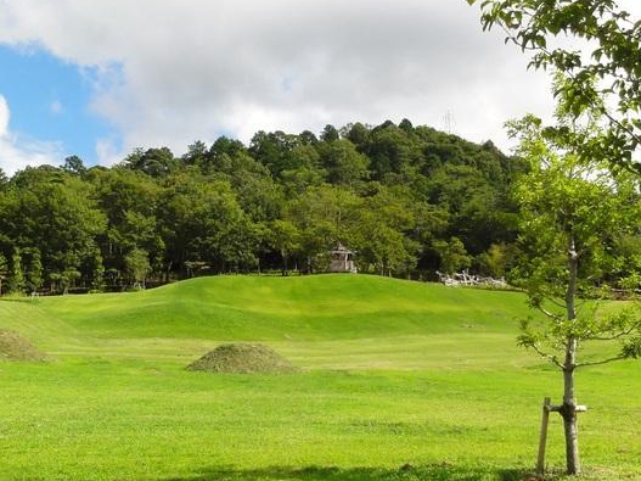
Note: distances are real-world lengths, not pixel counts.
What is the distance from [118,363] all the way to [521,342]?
25.8 metres

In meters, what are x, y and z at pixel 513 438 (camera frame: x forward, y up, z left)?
(17.89, -4.68, -4.55)

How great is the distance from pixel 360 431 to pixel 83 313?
58.3 meters

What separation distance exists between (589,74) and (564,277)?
9.49 meters

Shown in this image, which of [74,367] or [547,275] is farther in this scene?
[74,367]

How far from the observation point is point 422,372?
35.5 metres

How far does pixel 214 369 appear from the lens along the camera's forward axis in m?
33.1

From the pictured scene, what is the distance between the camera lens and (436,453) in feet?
51.6

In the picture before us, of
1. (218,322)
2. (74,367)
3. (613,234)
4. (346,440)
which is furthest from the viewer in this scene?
(218,322)

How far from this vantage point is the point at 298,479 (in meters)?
12.7

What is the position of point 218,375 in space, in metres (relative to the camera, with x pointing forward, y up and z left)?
(31.92, -5.65, 4.25)

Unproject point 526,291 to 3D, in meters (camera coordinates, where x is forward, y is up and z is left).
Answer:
(14.69, -0.99, -3.95)

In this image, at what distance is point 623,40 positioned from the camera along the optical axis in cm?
516

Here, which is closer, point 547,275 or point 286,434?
point 547,275

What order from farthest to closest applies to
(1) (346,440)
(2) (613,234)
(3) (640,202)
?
(1) (346,440) > (2) (613,234) > (3) (640,202)

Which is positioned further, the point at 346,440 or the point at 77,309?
the point at 77,309

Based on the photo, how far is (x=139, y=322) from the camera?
67.6m

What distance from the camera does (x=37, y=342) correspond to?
53.6 metres

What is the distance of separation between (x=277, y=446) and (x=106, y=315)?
56.9 m

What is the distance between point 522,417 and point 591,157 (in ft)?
57.8

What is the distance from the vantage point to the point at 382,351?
5077 cm

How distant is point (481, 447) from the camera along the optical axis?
652 inches

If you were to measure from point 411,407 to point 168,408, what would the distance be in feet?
24.6
